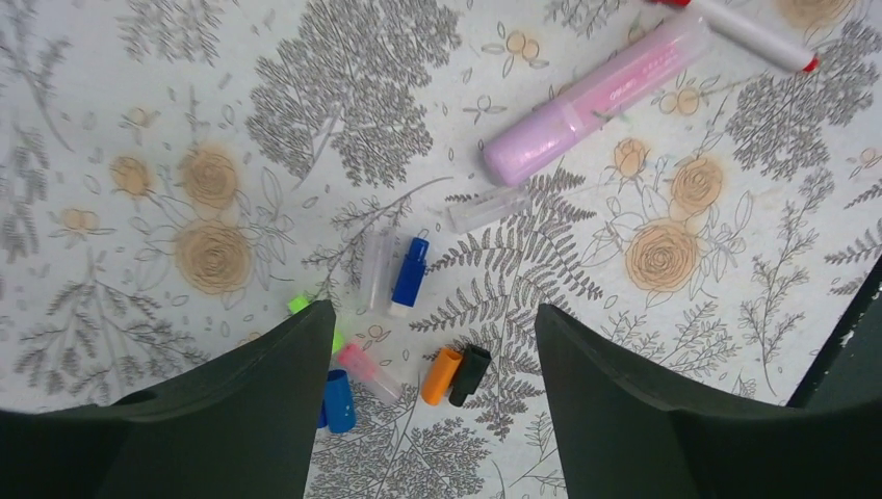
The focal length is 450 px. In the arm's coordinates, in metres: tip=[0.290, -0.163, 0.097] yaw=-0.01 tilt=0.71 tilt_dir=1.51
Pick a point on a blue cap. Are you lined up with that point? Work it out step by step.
Blue cap: pixel (338, 404)
Spot straight below the gripper: (432, 262)
Offset right in the image ≈ -0.050 m
Offset up in the image ≈ -0.076 m
Image right, in the arm's axes = (cos(yaw), sin(yaw)) = (cos(-0.01), sin(-0.01)) = (1.000, -0.010)
Image up, in the arm's axes = (-sin(yaw), cos(yaw)) = (0.010, 1.000)
Move = offset right × image right + offset up × image up = -0.050 × (1.000, -0.010) + (-0.076) × (0.010, 1.000) = (-0.051, -0.075) m
New position = tip + move = (0.290, -0.163) + (-0.051, -0.075) = (0.239, -0.238) m
Distance to move = √((-0.051)² + (-0.075)²) = 0.091 m
Lined up (within 0.02 m)? 0.091 ≥ 0.02, so no
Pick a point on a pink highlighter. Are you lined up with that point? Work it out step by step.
Pink highlighter: pixel (546, 134)
Spot straight below the gripper: (432, 262)
Offset right in the image ≈ 0.053 m
Offset up in the image ≈ 0.064 m
Image right, in the arm's axes = (cos(yaw), sin(yaw)) = (cos(-0.01), sin(-0.01)) = (1.000, -0.010)
Image up, in the arm's axes = (-sin(yaw), cos(yaw)) = (0.010, 1.000)
Move = offset right × image right + offset up × image up = 0.053 × (1.000, -0.010) + 0.064 × (0.010, 1.000) = (0.054, 0.063) m
New position = tip + move = (0.290, -0.163) + (0.054, 0.063) = (0.344, -0.100) m
Distance to move = √(0.054² + 0.063²) = 0.083 m
Lined up (within 0.02 m)? 0.083 ≥ 0.02, so no
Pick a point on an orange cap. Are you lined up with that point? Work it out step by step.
Orange cap: pixel (445, 366)
Spot straight below the gripper: (432, 262)
Offset right in the image ≈ 0.008 m
Offset up in the image ≈ -0.056 m
Image right, in the arm's axes = (cos(yaw), sin(yaw)) = (cos(-0.01), sin(-0.01)) = (1.000, -0.010)
Image up, in the arm's axes = (-sin(yaw), cos(yaw)) = (0.010, 1.000)
Move = offset right × image right + offset up × image up = 0.008 × (1.000, -0.010) + (-0.056) × (0.010, 1.000) = (0.007, -0.056) m
New position = tip + move = (0.290, -0.163) + (0.007, -0.056) = (0.297, -0.219) m
Distance to move = √(0.007² + (-0.056)²) = 0.056 m
Lined up (within 0.02 m)? 0.056 ≥ 0.02, so no
